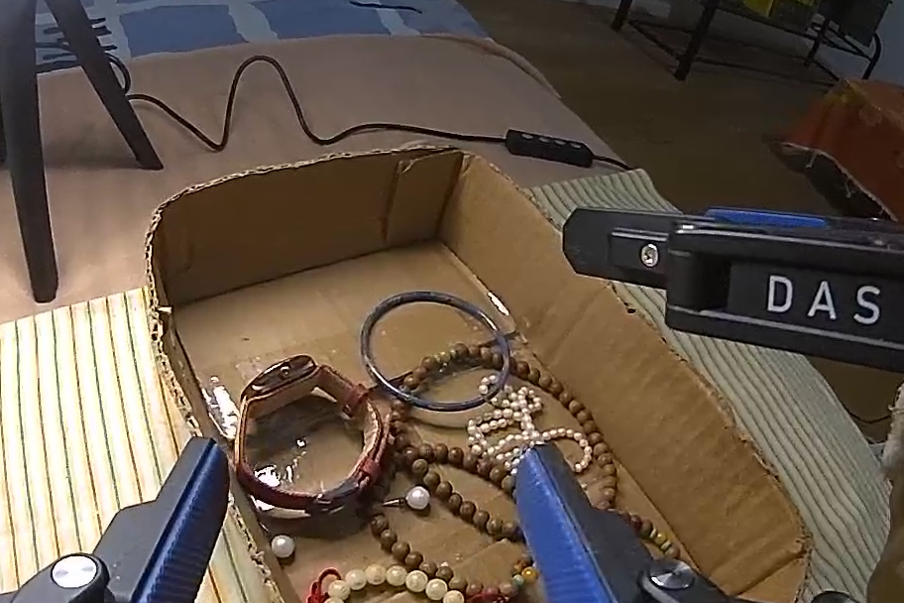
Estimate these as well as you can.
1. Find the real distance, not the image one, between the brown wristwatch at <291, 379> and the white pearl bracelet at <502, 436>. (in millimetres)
98mm
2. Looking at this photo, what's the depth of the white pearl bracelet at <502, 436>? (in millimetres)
261mm
